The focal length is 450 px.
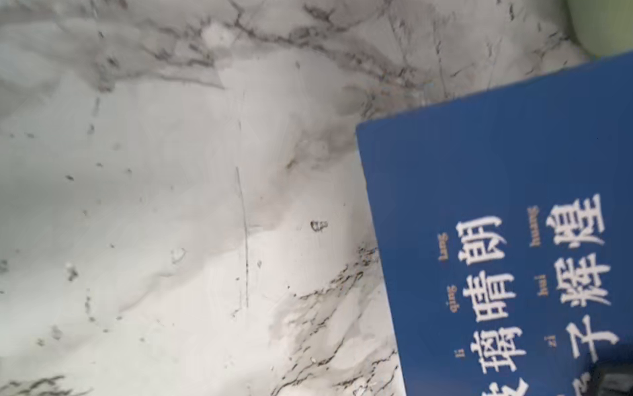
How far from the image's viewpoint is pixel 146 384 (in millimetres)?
154

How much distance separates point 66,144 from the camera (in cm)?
15.0

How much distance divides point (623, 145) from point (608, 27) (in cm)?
20.0

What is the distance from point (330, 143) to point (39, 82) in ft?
0.363

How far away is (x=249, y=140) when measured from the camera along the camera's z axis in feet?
0.608

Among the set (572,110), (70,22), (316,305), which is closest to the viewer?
(572,110)

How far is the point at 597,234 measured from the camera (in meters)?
0.125

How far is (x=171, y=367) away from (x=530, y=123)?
0.141 metres

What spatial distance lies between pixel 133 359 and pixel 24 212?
0.184 feet

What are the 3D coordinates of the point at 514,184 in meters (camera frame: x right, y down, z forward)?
(0.059, -0.003, 0.133)

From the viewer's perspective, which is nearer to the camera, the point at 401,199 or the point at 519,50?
the point at 401,199

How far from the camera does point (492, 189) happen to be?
0.135 m

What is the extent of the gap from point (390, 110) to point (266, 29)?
70mm

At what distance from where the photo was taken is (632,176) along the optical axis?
0.123 meters

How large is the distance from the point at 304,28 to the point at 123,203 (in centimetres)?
10.4

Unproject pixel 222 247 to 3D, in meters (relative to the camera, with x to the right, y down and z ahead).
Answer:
(-0.036, 0.019, 0.174)

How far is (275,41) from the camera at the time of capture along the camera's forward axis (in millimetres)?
196

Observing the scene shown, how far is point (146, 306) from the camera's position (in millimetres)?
157

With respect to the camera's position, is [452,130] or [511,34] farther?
[511,34]

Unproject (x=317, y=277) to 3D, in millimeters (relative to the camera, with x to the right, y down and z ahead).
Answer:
(1, 34, 195)

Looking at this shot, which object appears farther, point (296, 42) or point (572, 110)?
point (296, 42)

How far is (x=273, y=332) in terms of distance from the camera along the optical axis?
182mm

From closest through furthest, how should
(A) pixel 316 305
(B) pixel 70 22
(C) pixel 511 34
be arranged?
(B) pixel 70 22, (A) pixel 316 305, (C) pixel 511 34
